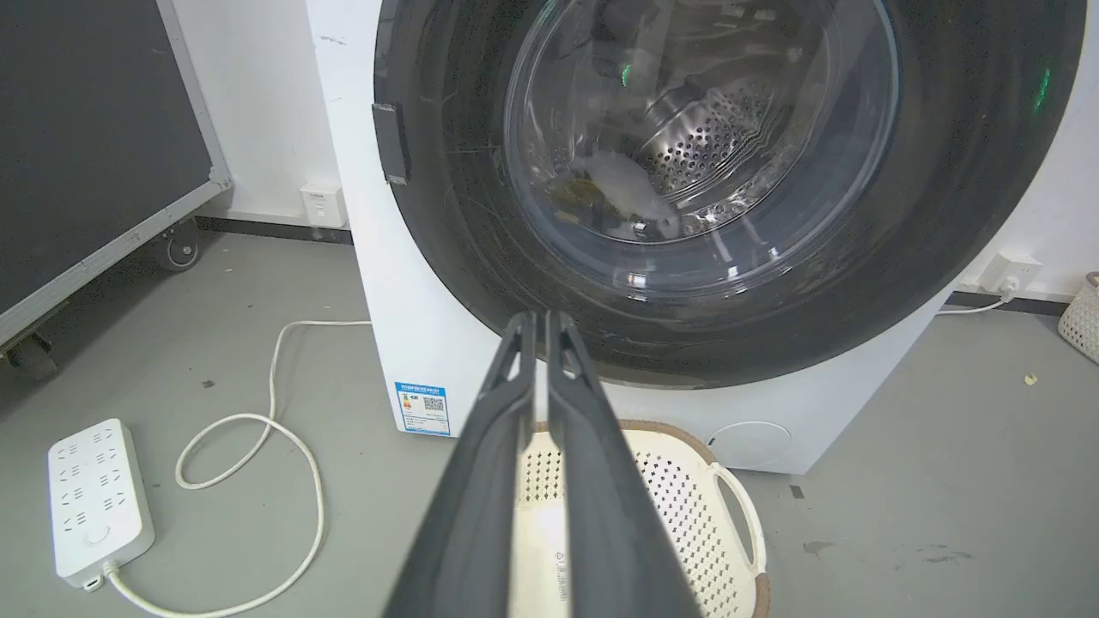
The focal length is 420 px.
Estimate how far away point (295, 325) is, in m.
0.848
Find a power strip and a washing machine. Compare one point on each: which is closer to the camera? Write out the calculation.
Power strip: pixel (105, 533), depth ≈ 48.7 cm
Washing machine: pixel (723, 174), depth ≈ 38.9 cm
Depths: 38.9 < 48.7
Answer: washing machine
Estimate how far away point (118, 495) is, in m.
0.527
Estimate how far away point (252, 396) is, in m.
0.705
